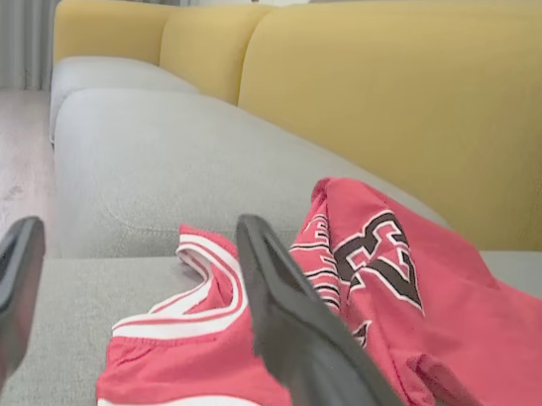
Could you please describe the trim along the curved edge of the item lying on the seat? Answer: White and red stripes
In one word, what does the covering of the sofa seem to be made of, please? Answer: Fabric
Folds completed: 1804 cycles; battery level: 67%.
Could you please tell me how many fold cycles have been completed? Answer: 1804 fold cycles have been completed.
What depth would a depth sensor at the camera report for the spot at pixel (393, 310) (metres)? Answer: 0.36
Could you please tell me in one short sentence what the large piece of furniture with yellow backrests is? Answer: It is a sofa.
